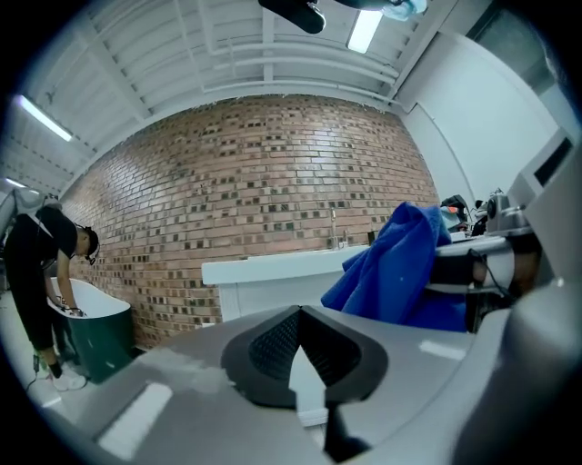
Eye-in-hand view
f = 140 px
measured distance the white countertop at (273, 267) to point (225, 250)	23.1 in
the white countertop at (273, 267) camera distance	10.8 in
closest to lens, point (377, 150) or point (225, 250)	point (225, 250)
